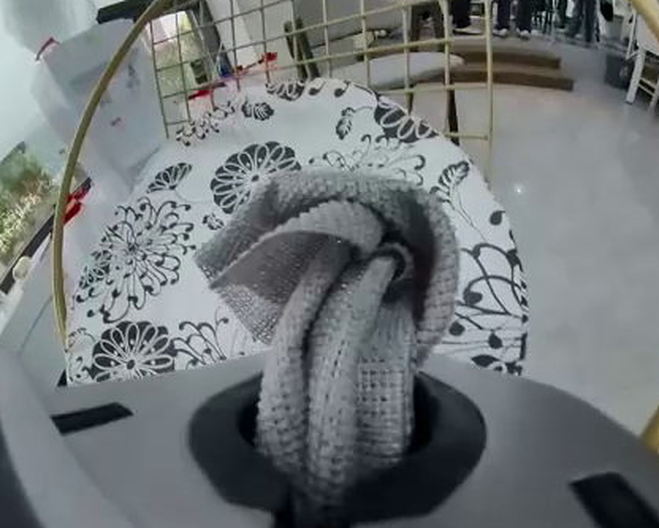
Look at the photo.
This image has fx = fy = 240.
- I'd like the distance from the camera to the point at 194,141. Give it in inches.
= 9.9
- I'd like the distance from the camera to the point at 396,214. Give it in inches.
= 2.8
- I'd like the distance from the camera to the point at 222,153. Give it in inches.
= 9.7
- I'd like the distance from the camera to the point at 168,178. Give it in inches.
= 10.3
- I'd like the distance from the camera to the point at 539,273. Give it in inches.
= 21.0
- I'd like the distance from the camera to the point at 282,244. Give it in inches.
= 2.9
